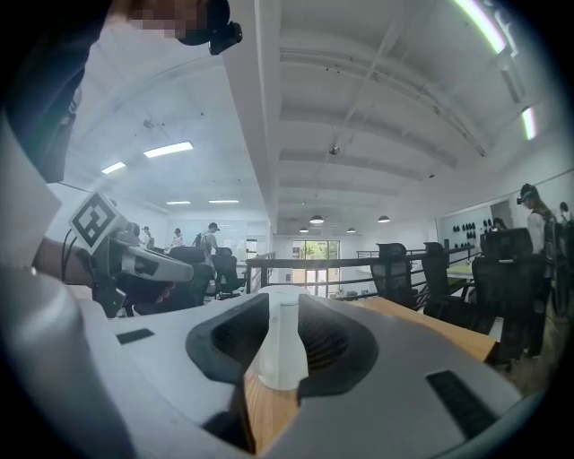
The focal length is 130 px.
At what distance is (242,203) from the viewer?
5428 millimetres

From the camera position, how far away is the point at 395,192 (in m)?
4.616

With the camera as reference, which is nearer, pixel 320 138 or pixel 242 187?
pixel 320 138

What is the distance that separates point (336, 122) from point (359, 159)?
1.599 meters

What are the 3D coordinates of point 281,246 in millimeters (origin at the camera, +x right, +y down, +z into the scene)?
(-284, 868, 6075)

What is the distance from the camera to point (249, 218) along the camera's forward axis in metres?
5.410

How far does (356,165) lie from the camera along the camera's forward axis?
3.403 m

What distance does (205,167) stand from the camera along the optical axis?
333.8 cm

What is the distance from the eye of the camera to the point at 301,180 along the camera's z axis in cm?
447.8

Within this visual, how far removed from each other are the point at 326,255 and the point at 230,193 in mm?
5068

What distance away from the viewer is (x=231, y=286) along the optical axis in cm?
210.1

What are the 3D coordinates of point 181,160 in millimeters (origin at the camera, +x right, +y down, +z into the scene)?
(-2885, -1857, 2884)

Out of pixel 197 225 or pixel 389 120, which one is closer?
pixel 389 120

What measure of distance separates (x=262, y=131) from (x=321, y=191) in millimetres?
4153

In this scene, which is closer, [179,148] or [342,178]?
[179,148]

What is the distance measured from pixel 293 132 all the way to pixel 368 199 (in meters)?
4.334

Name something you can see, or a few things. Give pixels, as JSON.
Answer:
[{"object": "kettle handle", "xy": [282, 345]}]

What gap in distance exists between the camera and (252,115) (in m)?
0.886
